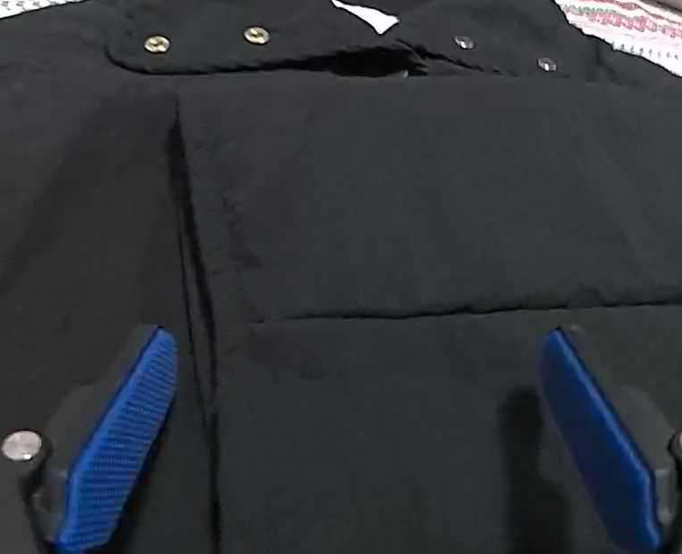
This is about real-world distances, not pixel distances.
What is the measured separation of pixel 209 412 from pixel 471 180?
110mm

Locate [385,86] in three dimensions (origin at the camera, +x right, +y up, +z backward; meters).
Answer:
(0.017, 0.073, -0.202)

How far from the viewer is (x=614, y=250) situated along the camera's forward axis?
6.53 inches

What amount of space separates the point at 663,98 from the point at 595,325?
0.154 m

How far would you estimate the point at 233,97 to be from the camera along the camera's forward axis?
0.616 feet

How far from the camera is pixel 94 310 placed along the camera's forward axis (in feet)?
0.445

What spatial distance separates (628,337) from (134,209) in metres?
0.152

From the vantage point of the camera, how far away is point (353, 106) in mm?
191

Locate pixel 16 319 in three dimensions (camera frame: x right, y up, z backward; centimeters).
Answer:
(-8.6, -1.4, -12.9)

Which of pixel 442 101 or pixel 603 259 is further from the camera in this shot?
pixel 442 101

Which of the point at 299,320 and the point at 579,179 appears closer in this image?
the point at 299,320

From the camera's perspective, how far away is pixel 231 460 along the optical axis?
0.113m

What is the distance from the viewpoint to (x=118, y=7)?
233 mm

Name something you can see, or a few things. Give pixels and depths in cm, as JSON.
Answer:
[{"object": "black padded jacket", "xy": [379, 201], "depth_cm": 16.5}]

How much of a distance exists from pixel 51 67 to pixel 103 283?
0.403ft

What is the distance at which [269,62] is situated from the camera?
220mm

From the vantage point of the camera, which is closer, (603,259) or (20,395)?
(20,395)

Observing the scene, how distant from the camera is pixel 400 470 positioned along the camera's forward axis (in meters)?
0.116
